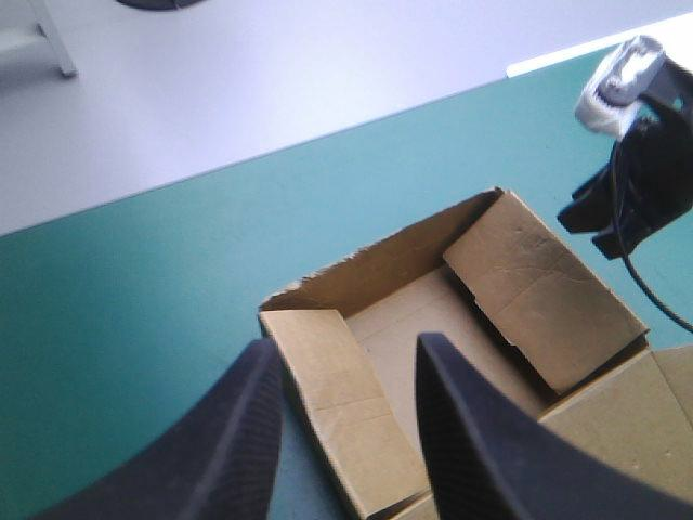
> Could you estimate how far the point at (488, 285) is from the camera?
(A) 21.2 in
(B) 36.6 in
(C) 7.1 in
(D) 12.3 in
A
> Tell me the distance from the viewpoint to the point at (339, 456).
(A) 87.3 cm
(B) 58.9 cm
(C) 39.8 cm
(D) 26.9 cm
C
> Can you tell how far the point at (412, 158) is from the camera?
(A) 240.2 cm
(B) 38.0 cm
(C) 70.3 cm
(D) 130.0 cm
C
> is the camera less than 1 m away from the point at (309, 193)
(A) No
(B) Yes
B
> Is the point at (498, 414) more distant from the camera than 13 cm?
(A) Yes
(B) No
B
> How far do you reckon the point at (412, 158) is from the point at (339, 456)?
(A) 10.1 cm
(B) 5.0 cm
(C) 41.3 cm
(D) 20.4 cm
C
